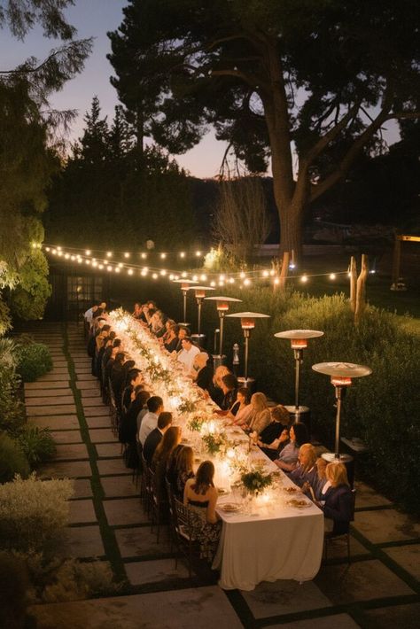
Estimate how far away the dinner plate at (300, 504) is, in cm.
621.5
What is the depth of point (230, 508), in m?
6.16
